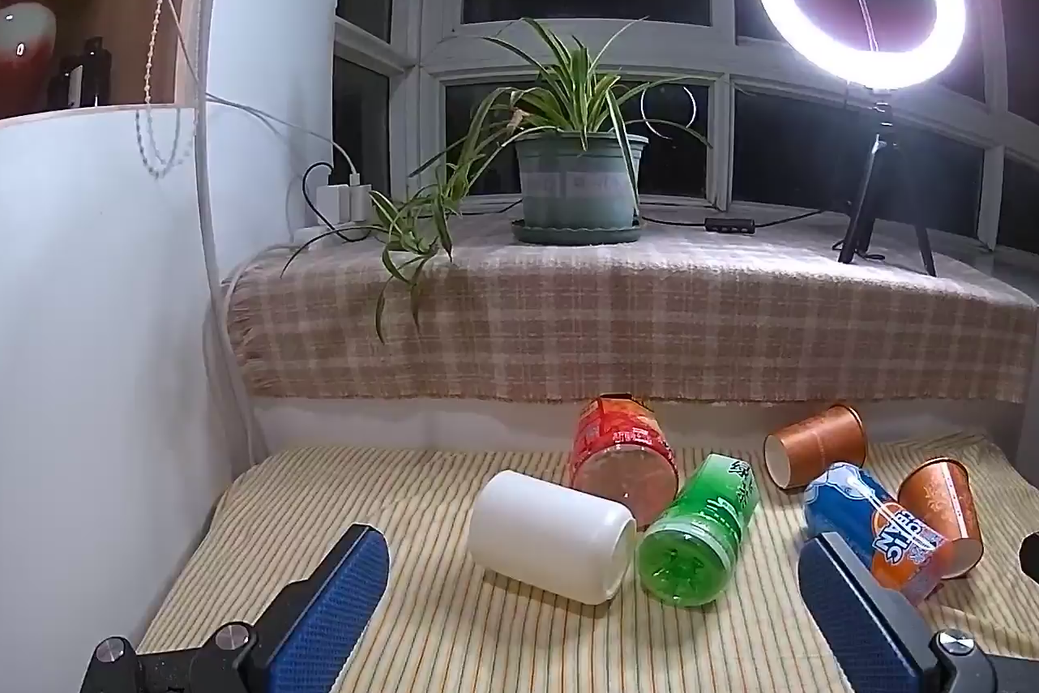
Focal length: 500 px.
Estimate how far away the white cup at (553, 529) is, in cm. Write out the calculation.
Physical size ~ 6.8 cm
Endpoints: (535, 585), (567, 488)
Apparent size = sqrt((567 - 535)**2 + (585 - 488)**2) = 102 px
Depth = focal length * physical size / apparent size = 500 * 6.8 / 102 = 33.3 cm
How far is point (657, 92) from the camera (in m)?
1.037
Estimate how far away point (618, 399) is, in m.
0.438
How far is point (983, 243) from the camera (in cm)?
113.5
